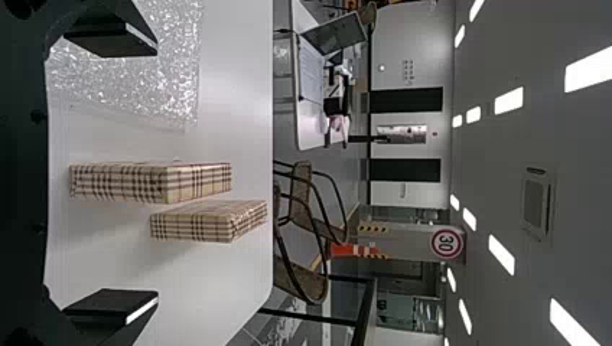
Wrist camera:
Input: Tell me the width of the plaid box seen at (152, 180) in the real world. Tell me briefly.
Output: 0.031 metres
